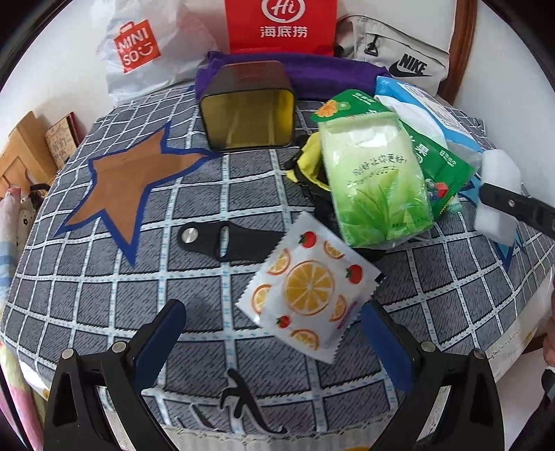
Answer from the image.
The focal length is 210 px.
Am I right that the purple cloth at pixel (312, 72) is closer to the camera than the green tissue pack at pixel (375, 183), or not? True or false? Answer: False.
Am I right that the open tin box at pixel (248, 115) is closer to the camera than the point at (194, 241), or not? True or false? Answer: False.
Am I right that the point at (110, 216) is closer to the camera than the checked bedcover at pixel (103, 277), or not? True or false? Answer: False.
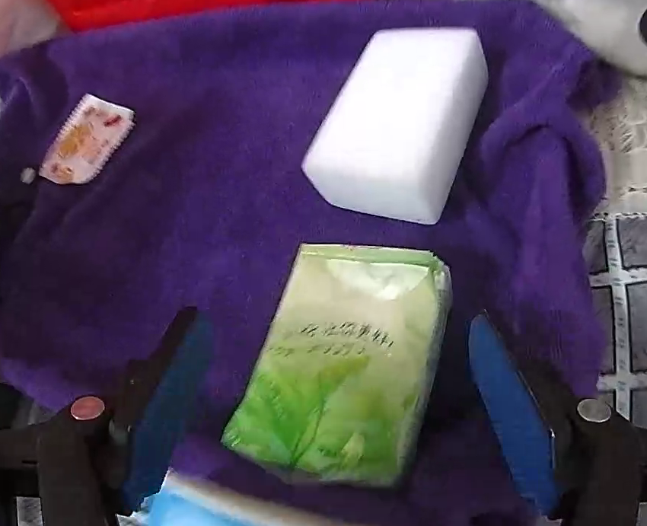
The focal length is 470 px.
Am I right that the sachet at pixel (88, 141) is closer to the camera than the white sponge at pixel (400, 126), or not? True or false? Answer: False.
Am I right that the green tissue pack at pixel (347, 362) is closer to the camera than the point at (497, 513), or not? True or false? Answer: False.
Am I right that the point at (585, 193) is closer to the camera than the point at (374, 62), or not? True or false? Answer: True.
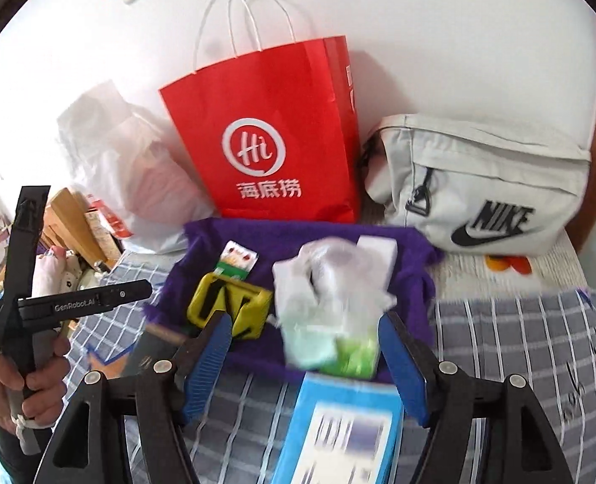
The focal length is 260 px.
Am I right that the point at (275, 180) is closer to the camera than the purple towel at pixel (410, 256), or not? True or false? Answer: False.
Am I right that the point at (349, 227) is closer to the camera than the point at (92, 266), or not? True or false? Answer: True.
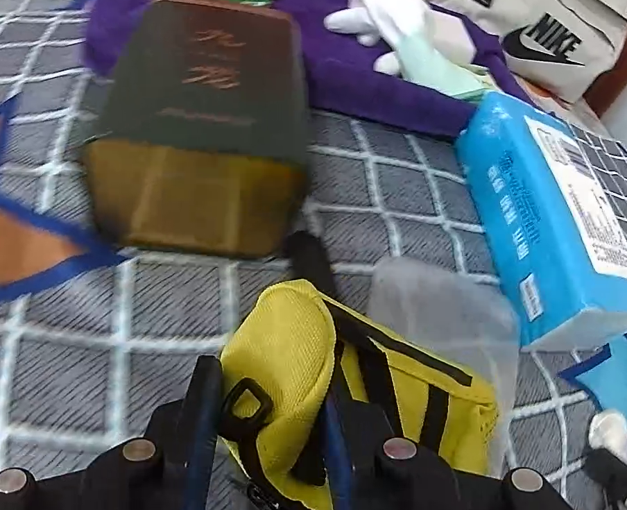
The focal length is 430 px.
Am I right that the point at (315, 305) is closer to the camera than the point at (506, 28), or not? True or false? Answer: True.
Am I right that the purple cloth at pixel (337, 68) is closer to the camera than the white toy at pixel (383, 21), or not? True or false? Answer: True.
